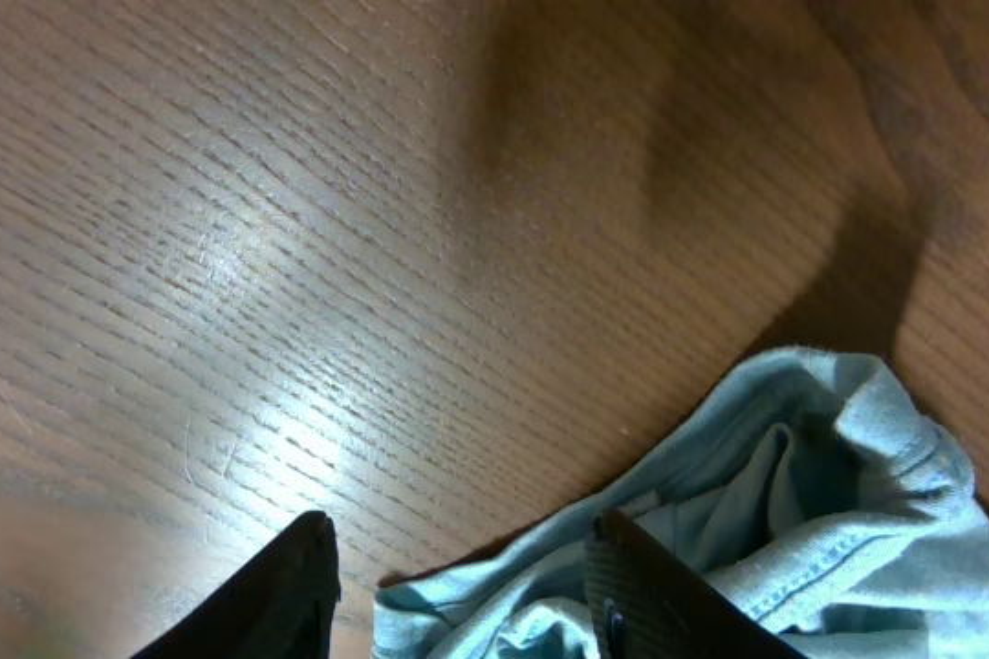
Tell me how much farther the gripper must advance to line up with the cloth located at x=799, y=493. Measure in meters.
Answer:
0.048
For alignment with the cloth, is a left correction of the hand required? (Y/N)
Answer:
N
